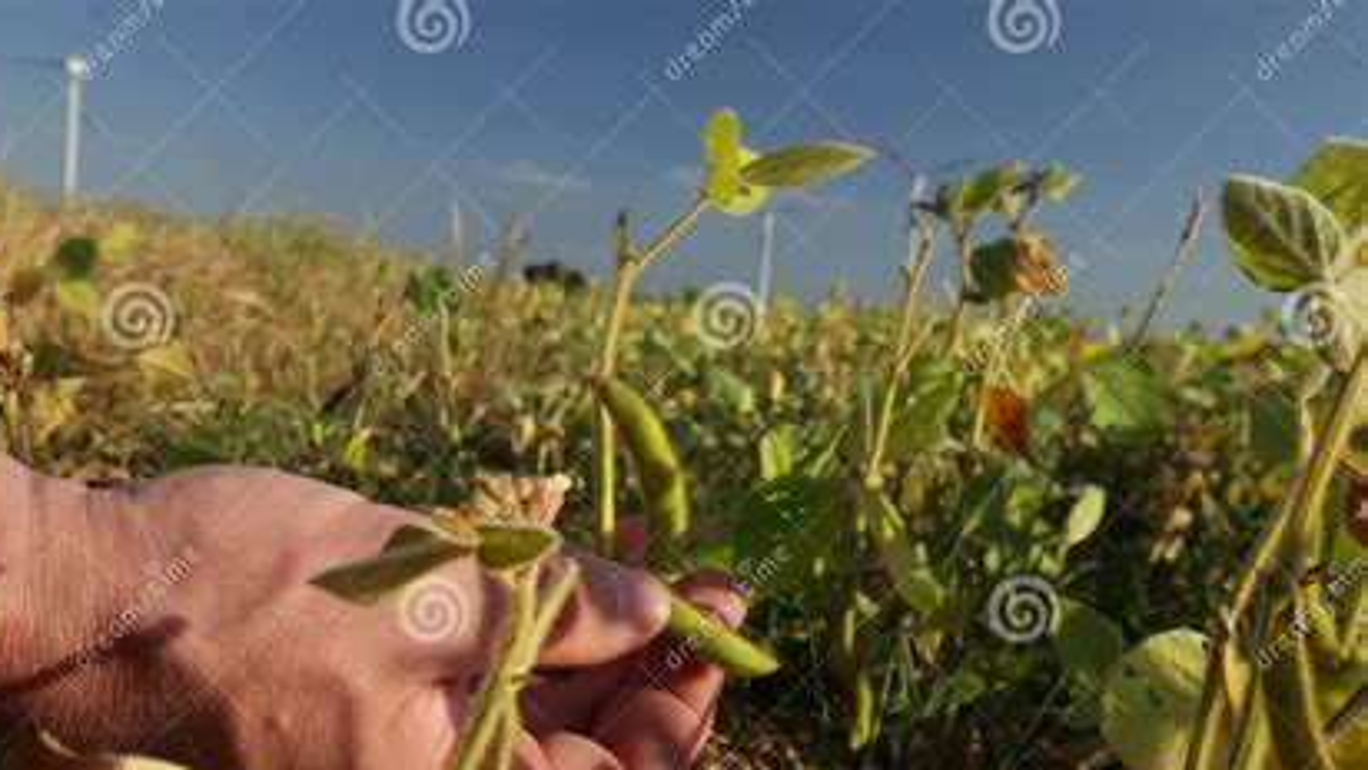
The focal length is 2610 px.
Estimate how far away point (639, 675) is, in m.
0.675
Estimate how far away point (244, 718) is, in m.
0.617
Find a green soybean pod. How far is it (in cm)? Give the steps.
Position in the image: (652, 469)
Edges: (619, 380), (672, 565)
Apparent size = sqrt((672 - 619)^2 + (565 - 380)^2) = 192 px
Real size ≈ 5.1 cm
Distance = focal length * real size / apparent size = 2610 * 5.1 / 192 = 69.3 cm
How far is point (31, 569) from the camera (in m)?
0.632
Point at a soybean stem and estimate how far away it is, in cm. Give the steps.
Position in the image: (609, 363)
Edges: (599, 549), (698, 194)
Apparent size = sqrt((698 - 599)^2 + (549 - 194)^2) = 369 px
Real size ≈ 9.7 cm
Distance = focal length * real size / apparent size = 2610 * 9.7 / 369 = 68.6 cm
